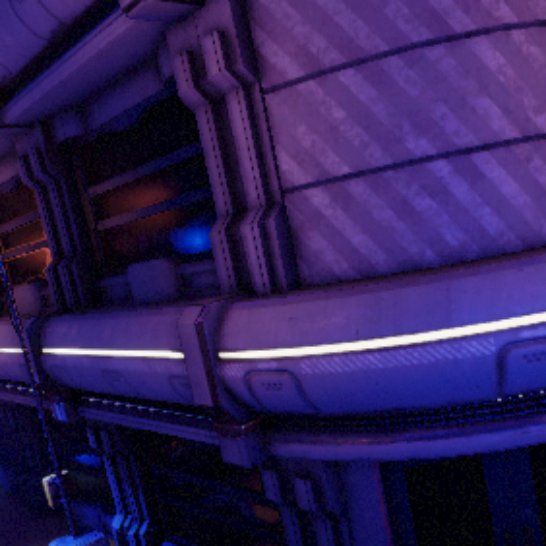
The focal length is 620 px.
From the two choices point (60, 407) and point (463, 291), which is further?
point (60, 407)

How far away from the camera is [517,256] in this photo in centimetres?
531

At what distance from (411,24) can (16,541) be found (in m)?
12.9

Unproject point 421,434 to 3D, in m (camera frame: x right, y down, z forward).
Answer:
(1.37, 1.50, 5.50)

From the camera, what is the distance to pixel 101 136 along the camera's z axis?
9.66 metres

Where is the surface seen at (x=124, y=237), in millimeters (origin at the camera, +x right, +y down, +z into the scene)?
(-2242, -502, 9825)

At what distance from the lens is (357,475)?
666 cm

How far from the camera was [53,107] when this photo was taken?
950 centimetres

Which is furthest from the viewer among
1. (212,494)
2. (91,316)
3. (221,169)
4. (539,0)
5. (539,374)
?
(212,494)

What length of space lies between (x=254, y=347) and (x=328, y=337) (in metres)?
0.81

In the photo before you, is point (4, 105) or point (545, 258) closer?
point (545, 258)

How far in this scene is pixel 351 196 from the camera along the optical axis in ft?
20.0

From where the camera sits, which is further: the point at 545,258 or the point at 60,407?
the point at 60,407

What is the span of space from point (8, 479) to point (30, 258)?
702 cm

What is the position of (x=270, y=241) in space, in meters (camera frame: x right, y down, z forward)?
(-0.01, -0.30, 6.45)

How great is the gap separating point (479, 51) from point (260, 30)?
6.98 ft

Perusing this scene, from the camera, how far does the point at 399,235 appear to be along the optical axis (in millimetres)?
5948

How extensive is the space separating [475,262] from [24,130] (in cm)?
781

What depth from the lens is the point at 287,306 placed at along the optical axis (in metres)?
5.72

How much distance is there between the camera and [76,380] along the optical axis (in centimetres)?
922

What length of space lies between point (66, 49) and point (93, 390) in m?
4.61

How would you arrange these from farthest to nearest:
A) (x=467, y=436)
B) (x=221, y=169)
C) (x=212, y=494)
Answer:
(x=212, y=494)
(x=221, y=169)
(x=467, y=436)

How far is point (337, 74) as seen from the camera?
5996mm
